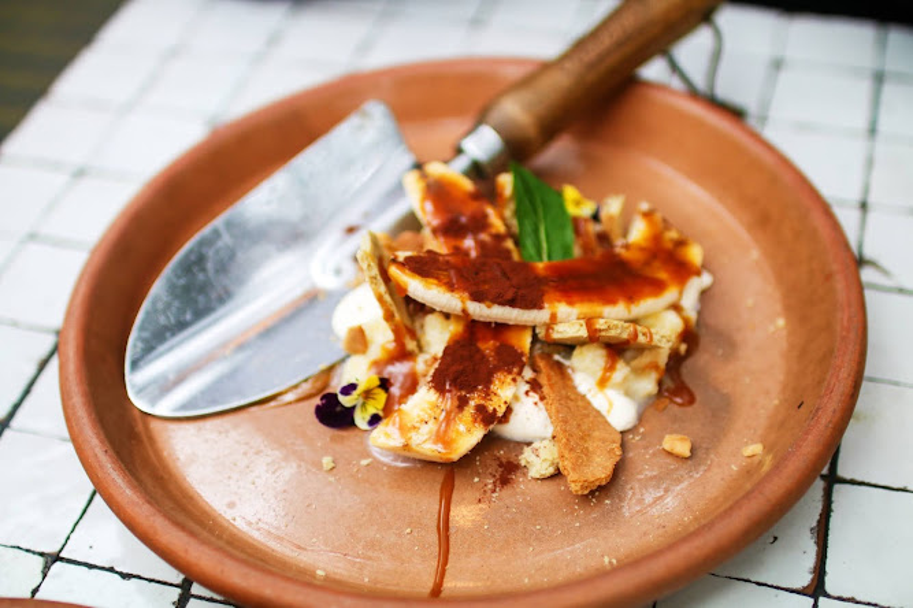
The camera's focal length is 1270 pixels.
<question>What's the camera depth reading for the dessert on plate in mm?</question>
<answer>438 millimetres</answer>
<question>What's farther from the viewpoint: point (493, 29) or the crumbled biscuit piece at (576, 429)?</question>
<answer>point (493, 29)</answer>
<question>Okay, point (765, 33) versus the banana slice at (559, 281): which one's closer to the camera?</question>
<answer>the banana slice at (559, 281)</answer>
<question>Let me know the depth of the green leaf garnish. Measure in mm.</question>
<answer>470 millimetres</answer>
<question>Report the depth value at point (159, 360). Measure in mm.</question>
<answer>453 millimetres</answer>
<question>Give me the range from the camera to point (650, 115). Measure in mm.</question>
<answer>518 millimetres</answer>
